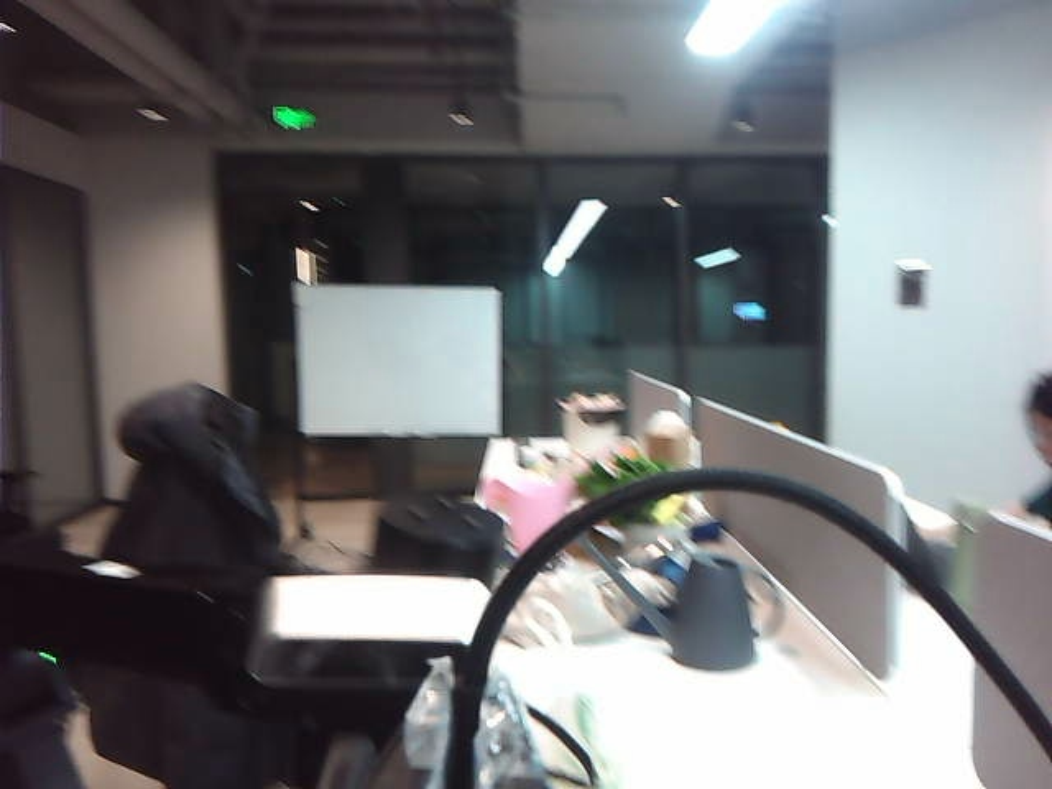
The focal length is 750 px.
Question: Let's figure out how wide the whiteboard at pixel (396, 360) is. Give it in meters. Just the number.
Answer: 0.8

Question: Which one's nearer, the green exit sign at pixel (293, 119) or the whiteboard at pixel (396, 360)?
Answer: whiteboard

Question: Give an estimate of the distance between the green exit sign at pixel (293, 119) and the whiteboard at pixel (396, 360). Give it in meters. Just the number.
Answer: 2.0

